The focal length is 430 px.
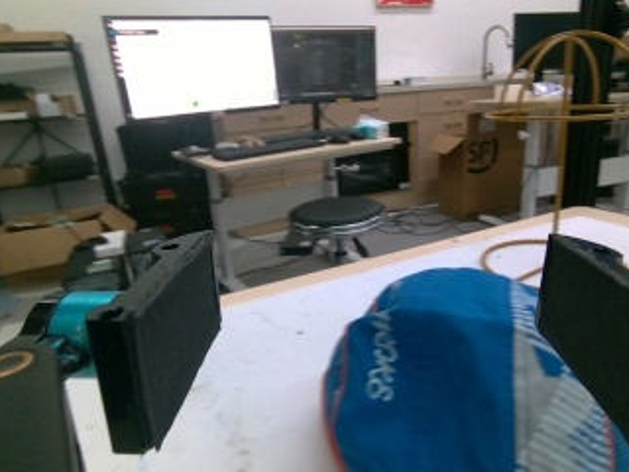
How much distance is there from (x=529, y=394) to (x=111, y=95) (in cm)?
307.8

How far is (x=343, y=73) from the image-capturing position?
191.7 cm

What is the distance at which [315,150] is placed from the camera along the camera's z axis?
1.586m

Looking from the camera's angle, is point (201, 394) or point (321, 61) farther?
point (321, 61)

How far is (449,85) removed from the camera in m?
2.848

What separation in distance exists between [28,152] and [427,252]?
3.002 meters

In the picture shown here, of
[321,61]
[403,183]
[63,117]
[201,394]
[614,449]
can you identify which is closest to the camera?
[614,449]

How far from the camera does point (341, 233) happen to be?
126.8cm

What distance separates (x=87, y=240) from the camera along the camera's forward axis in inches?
64.24

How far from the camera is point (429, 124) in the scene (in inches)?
113.63

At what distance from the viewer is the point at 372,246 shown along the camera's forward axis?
2364 millimetres

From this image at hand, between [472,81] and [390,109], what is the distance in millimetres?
745

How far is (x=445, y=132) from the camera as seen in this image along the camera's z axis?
2.935 metres

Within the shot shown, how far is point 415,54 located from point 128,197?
236.9 cm

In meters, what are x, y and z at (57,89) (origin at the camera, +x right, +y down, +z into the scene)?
(-1.600, -0.916, 2.738)

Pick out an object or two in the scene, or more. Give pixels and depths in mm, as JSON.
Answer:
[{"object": "cap", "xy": [470, 374], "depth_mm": 185}]

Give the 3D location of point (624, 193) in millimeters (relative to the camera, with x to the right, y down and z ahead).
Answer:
(1899, -259, 2502)

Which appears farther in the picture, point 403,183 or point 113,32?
point 403,183
